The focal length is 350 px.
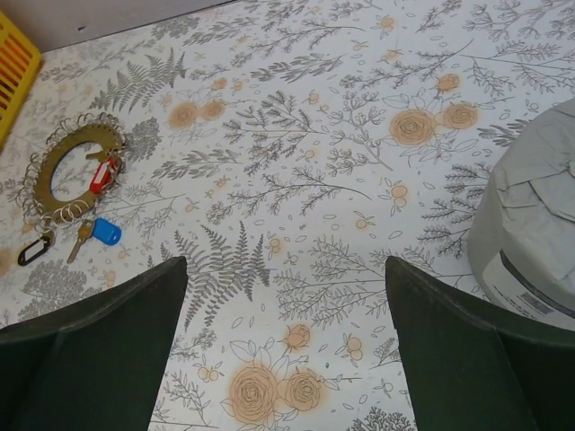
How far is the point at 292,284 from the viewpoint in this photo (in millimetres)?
299

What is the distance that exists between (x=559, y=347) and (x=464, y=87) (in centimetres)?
32.1

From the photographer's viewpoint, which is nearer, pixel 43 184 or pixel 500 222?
pixel 500 222

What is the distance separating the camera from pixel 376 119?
33.4 centimetres

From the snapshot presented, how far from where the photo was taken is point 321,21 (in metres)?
0.408

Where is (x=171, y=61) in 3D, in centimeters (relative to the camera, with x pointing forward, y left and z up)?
(47.0, 15.7, 21.2)

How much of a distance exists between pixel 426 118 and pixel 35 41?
0.632 meters

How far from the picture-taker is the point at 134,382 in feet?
0.326

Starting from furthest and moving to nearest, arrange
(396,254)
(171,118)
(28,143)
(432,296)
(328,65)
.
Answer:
(28,143) > (171,118) > (328,65) > (396,254) > (432,296)

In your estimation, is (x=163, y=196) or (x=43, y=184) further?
(x=43, y=184)

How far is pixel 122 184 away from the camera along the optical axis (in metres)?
0.409

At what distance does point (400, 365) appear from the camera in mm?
251

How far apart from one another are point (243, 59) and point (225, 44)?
46 mm

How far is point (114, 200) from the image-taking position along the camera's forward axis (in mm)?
404

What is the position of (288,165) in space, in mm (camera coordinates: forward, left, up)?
(346, -1, 53)

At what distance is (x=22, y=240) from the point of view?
42.9cm

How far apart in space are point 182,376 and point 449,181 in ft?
0.909

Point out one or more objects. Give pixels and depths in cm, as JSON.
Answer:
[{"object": "grey cylinder", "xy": [530, 242], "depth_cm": 15.5}]
